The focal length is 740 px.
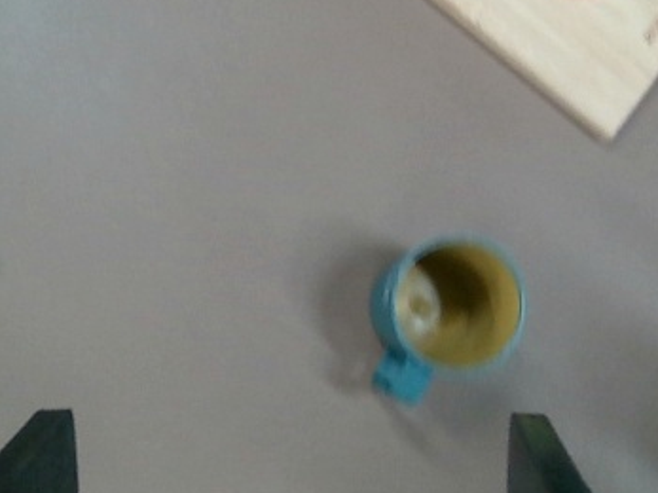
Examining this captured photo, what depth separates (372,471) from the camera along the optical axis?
51.8cm

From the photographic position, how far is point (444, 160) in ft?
1.805

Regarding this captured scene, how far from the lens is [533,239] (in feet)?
1.811

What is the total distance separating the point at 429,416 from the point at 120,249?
0.245 meters

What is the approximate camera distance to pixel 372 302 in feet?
1.713

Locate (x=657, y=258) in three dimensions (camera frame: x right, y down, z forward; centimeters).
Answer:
(25.2, 0.9, 56.3)

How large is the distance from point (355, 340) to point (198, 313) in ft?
0.365

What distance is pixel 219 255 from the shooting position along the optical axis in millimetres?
521

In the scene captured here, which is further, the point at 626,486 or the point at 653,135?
the point at 653,135

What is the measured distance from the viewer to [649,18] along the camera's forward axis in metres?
0.569

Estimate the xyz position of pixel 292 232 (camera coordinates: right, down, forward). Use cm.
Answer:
(-2.6, -1.1, 52.9)

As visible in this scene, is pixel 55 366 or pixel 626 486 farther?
pixel 626 486

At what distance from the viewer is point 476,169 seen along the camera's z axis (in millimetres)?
552

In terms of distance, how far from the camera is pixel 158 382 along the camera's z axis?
50.7 centimetres

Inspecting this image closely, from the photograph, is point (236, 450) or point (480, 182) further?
point (480, 182)

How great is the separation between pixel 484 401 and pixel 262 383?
158 millimetres

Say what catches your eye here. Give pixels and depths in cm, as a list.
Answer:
- cup (452, 313): 50.3 cm

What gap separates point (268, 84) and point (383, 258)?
0.507 ft
